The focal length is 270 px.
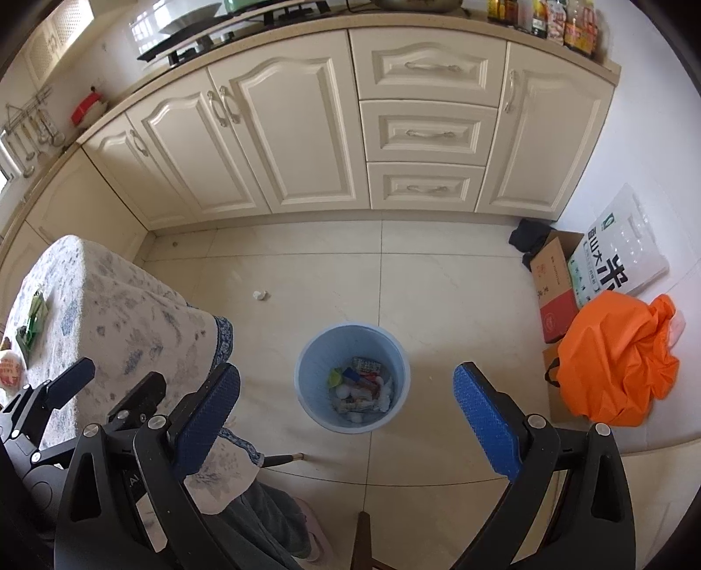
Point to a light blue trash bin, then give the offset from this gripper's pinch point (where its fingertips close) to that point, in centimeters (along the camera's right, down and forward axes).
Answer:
(353, 336), offset (2.1, 7.9, 51.7)

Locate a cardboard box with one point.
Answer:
(554,285)

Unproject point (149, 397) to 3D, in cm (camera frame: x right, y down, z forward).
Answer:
(-10.4, 5.9, 10.9)

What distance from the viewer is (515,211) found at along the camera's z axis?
0.89 m

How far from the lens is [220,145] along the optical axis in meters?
0.76

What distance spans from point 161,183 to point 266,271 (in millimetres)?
628

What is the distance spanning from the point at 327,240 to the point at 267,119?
0.52 m

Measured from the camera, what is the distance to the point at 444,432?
0.67m

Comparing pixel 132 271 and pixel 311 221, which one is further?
pixel 311 221

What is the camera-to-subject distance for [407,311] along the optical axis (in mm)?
878

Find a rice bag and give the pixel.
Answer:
[614, 259]

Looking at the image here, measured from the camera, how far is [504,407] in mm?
73

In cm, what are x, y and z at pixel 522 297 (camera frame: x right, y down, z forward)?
(65.1, 3.3, 83.5)

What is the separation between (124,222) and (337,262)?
1120 mm

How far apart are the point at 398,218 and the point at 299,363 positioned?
28.77 inches

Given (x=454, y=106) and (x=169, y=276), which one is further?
(x=169, y=276)

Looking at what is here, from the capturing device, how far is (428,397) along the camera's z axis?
73.1 cm

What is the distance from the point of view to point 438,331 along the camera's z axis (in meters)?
0.83

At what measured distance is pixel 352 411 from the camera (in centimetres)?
70.6

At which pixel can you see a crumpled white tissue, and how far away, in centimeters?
(261, 295), 97.5 centimeters

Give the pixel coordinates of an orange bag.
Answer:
(614, 360)
